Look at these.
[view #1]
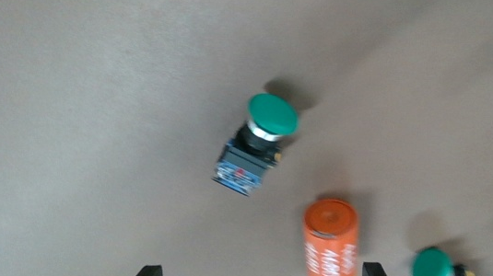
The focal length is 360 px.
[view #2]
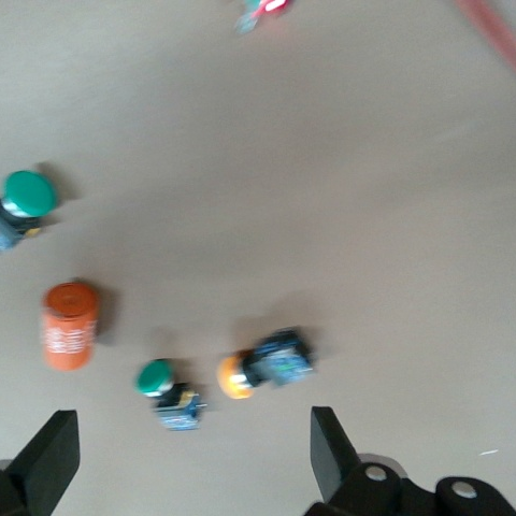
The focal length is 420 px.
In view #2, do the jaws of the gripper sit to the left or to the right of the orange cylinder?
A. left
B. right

B. right

